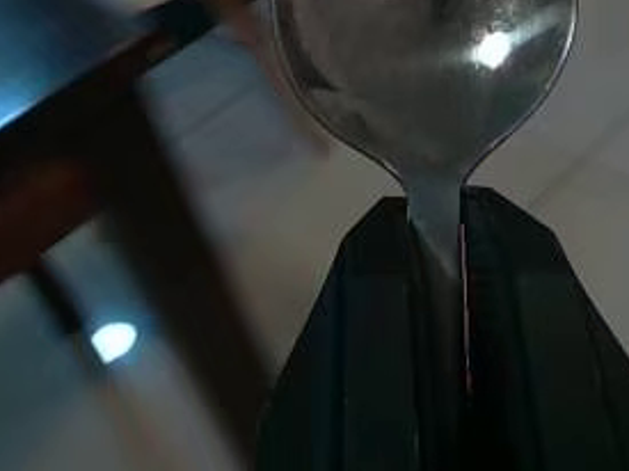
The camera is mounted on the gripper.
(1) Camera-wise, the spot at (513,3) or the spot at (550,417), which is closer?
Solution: spot at (550,417)
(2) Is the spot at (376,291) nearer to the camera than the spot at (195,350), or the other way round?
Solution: spot at (376,291)
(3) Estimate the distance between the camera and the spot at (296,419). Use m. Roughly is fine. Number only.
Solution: 0.08
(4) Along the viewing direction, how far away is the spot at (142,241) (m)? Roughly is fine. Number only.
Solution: 0.45
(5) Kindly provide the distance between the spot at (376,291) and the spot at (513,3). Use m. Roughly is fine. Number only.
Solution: 0.05
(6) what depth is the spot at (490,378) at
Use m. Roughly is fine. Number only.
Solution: 0.08
